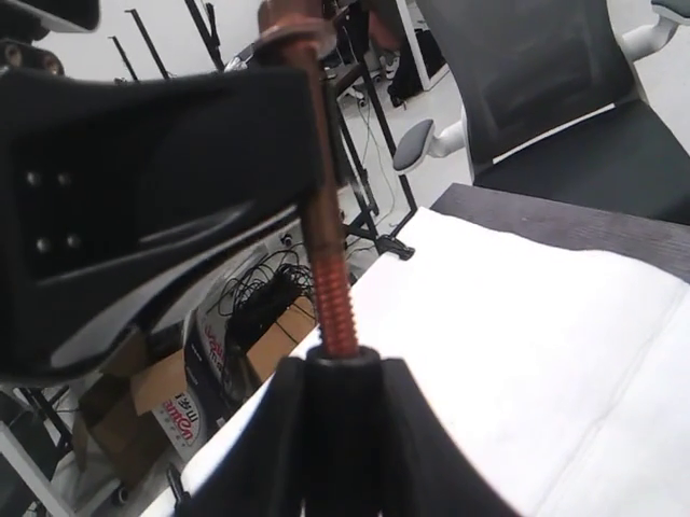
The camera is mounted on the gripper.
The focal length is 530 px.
Q: please estimate depth for the short black sleeve at (340, 360)
Use meters. Just the number.
A: 0.104
Q: ok so pixel (593, 32) and pixel (626, 290), which one is further away from the camera in this shot
A: pixel (593, 32)
Q: Pixel (354, 437) and pixel (368, 301): which of them is farther from the lens?
A: pixel (368, 301)
Q: For pixel (507, 341) and pixel (43, 265), how much farther from the camera is the first? Use meters. Just the number.
A: 0.374
Q: The short black sleeve at (340, 360) from pixel (626, 290), distance? Use meters. Just the number.
A: 0.417
Q: What distance is pixel (109, 279) from the camera at? Use meters. Just the number.
A: 0.097
Q: Between pixel (507, 341) and pixel (43, 265), how far is it? Use meters. Just the number.
A: 0.430
